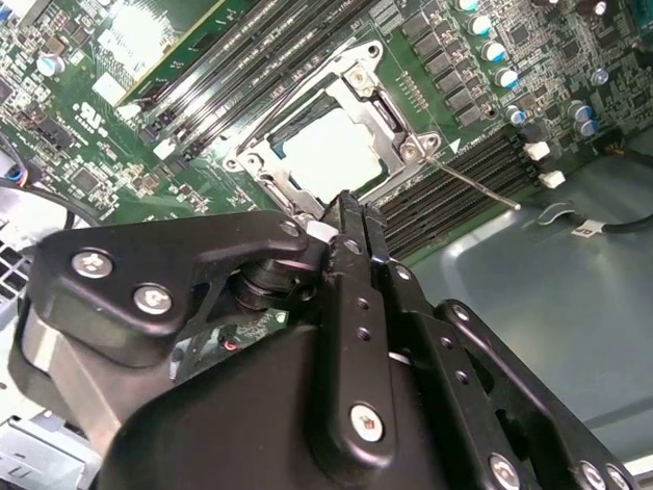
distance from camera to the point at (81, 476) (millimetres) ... 250
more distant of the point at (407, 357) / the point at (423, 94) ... point at (423, 94)
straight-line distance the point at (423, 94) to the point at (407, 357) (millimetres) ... 153
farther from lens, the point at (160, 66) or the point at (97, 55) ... point at (97, 55)
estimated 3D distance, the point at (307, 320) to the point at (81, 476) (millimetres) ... 243
